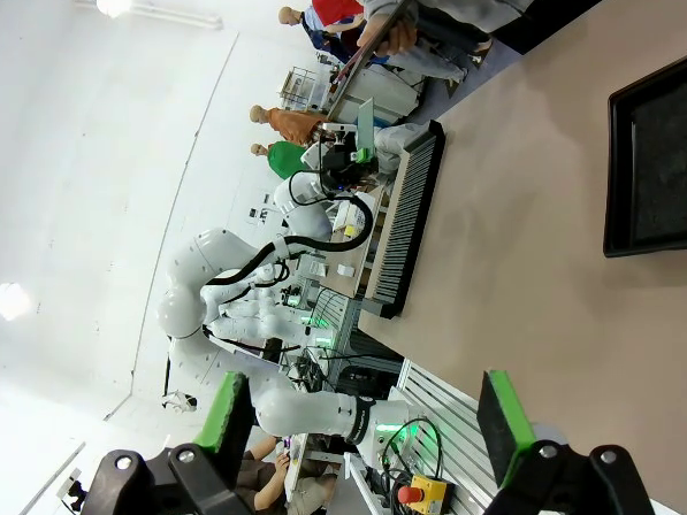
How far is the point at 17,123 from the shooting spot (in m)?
4.38

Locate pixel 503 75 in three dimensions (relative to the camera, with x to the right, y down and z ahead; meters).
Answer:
(0.312, -0.360, 0.718)

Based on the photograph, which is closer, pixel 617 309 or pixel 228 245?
pixel 617 309

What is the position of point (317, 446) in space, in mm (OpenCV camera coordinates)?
(-156, 1084, 2204)

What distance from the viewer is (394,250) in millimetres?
1025

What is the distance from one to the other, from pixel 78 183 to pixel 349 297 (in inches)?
184.34

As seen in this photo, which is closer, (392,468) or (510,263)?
(510,263)

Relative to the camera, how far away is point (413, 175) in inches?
40.84

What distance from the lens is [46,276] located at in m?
4.67

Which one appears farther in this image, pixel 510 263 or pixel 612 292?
pixel 510 263

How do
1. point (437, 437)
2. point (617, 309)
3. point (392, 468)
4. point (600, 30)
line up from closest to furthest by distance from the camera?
point (617, 309)
point (600, 30)
point (437, 437)
point (392, 468)

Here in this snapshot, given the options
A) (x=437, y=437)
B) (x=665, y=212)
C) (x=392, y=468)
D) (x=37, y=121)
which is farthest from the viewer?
(x=37, y=121)

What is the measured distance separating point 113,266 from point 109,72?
278.0 cm

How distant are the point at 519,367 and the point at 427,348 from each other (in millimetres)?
277

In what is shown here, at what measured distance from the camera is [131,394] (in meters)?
5.14

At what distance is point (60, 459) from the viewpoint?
2.90m

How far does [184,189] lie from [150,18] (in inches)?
109.74

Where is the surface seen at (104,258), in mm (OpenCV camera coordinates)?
(-3252, 2, 4982)

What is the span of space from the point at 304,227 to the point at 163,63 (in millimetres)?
5567

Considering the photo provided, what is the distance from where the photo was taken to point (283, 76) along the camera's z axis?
5.71 metres

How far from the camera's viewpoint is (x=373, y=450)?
3.235ft

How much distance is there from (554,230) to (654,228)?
17.6cm

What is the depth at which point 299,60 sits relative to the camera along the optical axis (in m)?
5.79
